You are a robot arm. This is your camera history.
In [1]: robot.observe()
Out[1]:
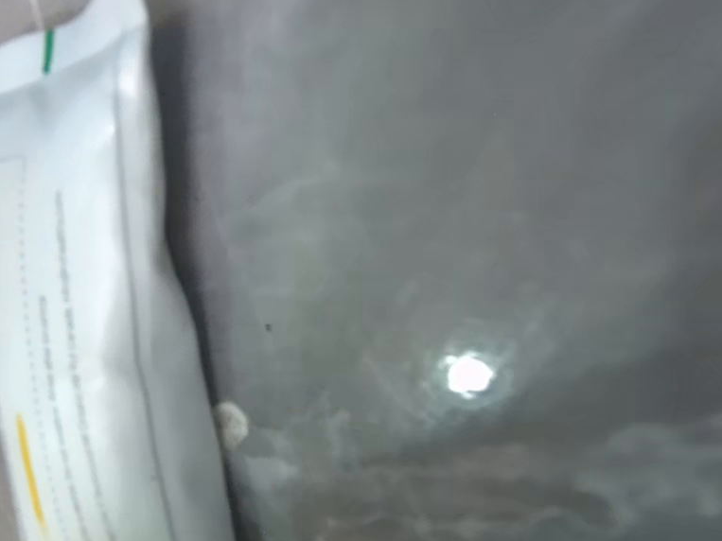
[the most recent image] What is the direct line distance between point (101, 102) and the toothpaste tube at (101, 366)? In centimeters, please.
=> 3.5
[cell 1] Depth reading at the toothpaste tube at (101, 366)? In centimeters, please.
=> 8.6
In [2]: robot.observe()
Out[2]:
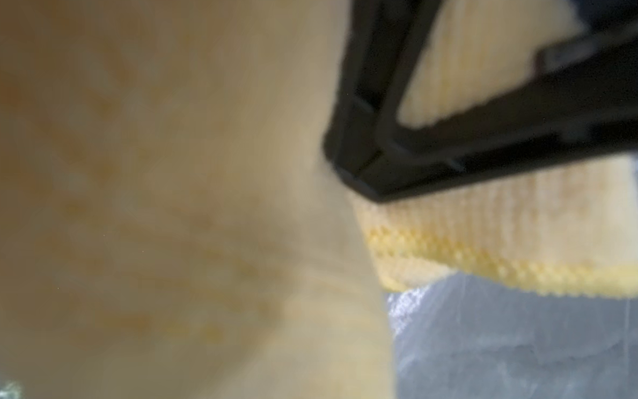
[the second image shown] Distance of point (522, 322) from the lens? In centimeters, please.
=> 12.6
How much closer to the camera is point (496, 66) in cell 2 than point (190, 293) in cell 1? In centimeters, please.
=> 5.2
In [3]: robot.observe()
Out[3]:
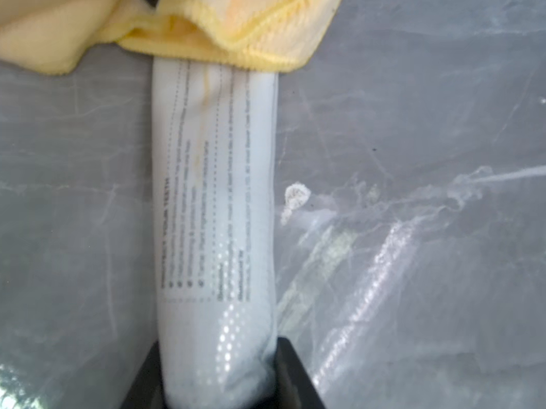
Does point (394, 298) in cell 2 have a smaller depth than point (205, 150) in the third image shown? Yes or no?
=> No
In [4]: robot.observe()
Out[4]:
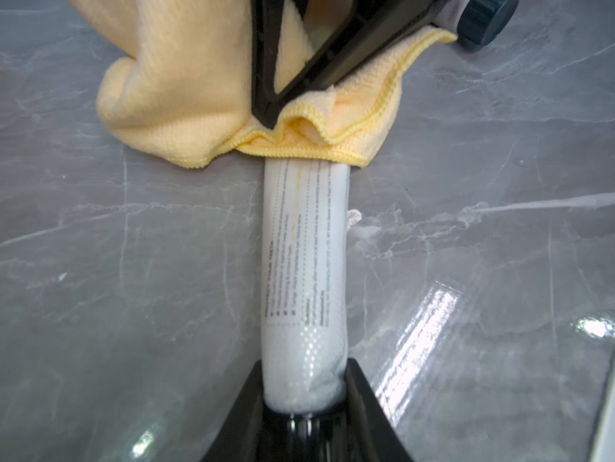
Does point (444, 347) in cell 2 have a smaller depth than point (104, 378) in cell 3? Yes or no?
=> No
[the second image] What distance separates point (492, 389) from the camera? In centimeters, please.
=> 12.0
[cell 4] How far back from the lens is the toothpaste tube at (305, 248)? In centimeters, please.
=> 9.5
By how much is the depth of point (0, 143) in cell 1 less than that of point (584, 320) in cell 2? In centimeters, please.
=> 3.6
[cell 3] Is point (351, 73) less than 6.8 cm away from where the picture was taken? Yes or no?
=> No
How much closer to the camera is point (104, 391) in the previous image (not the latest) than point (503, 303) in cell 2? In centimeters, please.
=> 2.9
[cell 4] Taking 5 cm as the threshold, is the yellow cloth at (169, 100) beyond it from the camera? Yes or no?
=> Yes
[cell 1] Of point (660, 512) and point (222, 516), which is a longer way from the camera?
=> point (222, 516)
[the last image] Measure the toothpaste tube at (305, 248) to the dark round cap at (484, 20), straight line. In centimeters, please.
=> 17.5
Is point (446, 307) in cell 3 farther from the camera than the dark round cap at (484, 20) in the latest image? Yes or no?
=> No
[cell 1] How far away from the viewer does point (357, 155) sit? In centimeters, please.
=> 8.0
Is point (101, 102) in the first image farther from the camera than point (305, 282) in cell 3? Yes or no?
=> No
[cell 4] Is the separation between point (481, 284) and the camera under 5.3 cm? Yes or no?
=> No
